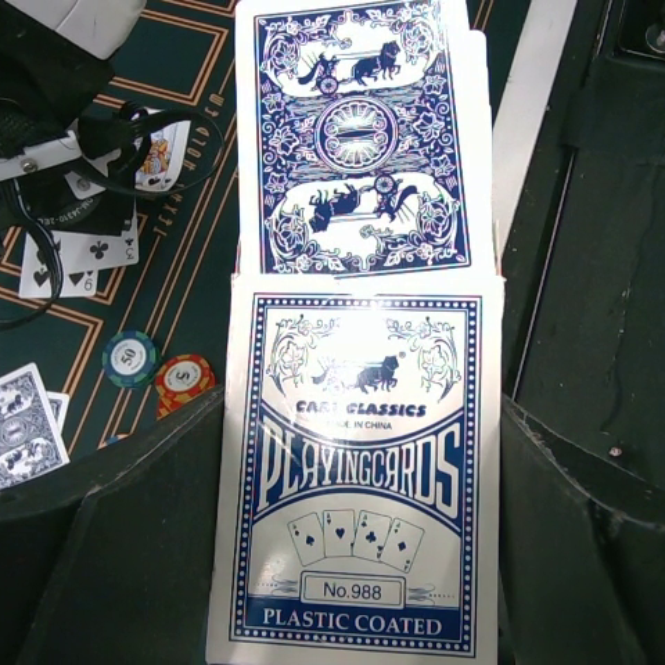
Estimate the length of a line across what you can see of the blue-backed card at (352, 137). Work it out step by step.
Actual size ≈ 6.1 cm
Edge pixels: (241, 138), (471, 136)
Size in pixels = sqrt((471 - 241)^2 + (138 - 136)^2) = 230 px
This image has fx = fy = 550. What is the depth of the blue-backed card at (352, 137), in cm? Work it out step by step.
Depth = focal length * actual size / size in pixels = 550 * 6.1 / 230 = 14.6 cm
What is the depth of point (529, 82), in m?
0.455
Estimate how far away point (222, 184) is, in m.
0.443
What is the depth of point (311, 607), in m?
0.119
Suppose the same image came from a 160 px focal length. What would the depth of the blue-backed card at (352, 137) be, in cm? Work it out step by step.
Depth = focal length * actual size / size in pixels = 160 * 6.1 / 230 = 4.2 cm
